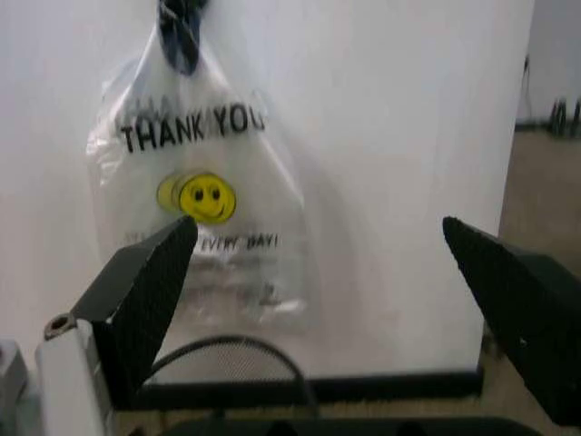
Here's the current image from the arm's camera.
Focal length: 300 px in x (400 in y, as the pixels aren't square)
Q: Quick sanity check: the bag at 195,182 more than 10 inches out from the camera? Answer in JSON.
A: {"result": true}
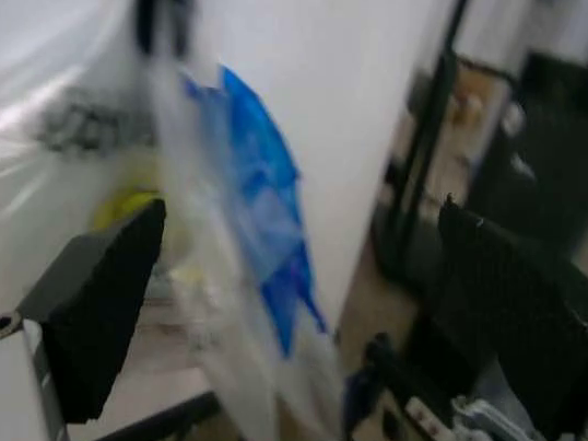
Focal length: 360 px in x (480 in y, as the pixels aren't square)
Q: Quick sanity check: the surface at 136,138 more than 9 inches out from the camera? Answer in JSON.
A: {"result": true}
